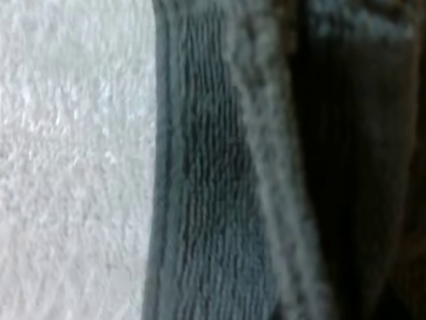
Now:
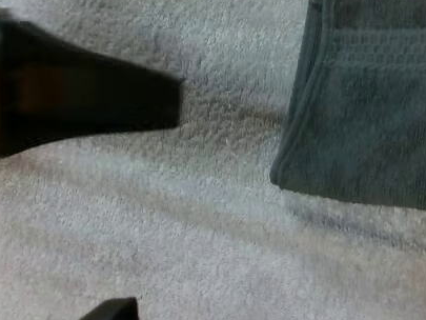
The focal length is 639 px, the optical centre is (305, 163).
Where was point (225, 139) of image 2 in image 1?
out of view
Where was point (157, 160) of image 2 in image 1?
out of view
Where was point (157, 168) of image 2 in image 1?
out of view
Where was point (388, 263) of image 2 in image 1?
out of view
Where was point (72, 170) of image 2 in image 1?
out of view
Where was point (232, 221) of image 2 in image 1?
out of view
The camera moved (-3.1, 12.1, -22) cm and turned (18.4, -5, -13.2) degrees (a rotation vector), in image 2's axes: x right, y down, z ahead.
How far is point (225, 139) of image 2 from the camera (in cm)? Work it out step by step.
Match in image 1: out of view, so can't triangulate
Depth by eye ≈ 35.4 cm
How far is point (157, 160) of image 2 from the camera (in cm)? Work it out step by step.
Match in image 1: out of view, so can't triangulate
Depth by eye ≈ 36.2 cm
